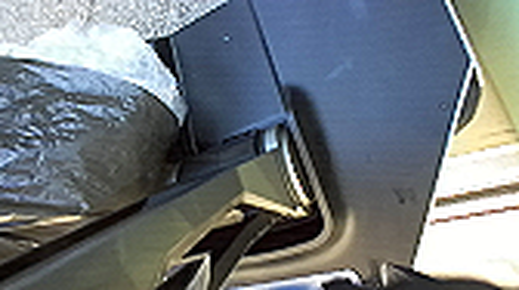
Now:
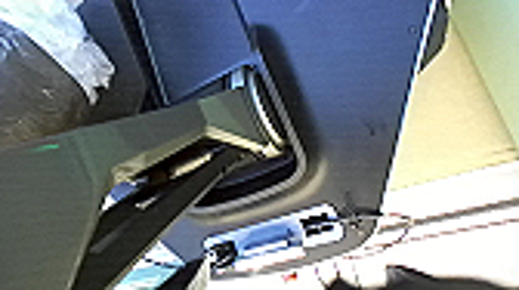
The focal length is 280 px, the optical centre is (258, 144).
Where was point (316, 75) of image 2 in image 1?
[347, 140]
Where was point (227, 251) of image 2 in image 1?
out of view
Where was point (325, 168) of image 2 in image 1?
[352, 233]
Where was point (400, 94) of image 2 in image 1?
[431, 166]
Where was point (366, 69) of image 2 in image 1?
[397, 139]
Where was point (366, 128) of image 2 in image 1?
[395, 195]
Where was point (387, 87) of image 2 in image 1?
[419, 159]
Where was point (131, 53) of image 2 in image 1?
hidden
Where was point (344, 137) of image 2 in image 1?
[372, 203]
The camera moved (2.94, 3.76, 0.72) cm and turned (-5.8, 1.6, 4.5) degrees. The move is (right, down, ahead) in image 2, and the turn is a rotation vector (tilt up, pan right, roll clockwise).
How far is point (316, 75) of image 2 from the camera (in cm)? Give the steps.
Match in image 1: (347, 140)
Lens distortion: small
Corrected for the turn = (347, 140) rotated by (5.8, -1.6, -4.5) degrees = (337, 105)
Disparity in y = 105 − 75 = 30 px
Pixels from centre = 105 − 144 = -39 px
Depth = (focal length × move down − pixels from centre × move ahead) / disparity = (280 × 3.76 − (-39) × 0.72) / 30 = (1052.8 − (-28.08)) / 30 = 1080.88 / 30 = 36.0 cm
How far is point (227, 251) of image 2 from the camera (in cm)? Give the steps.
Match in image 1: out of view, so can't triangulate
Depth by eye ≈ 45.0 cm
